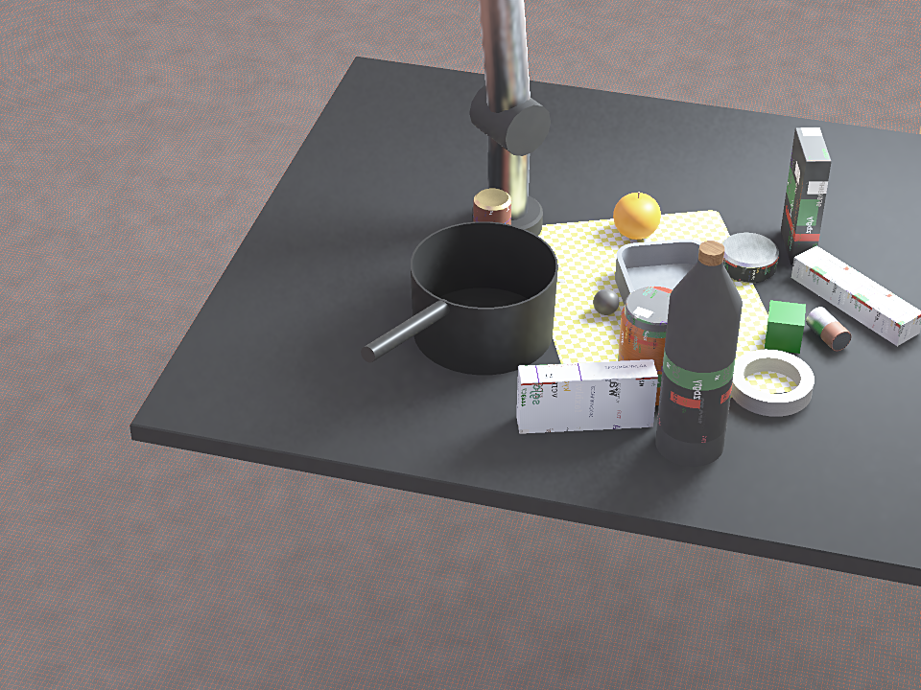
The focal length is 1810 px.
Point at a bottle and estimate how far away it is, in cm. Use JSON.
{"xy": [698, 361], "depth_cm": 219.8}
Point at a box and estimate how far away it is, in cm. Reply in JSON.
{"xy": [857, 295], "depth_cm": 252.7}
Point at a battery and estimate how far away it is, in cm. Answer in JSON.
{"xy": [828, 329], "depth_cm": 248.1}
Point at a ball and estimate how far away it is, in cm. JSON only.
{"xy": [605, 302], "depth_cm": 252.4}
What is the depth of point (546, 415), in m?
2.34
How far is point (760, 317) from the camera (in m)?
2.55
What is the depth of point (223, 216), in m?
4.20
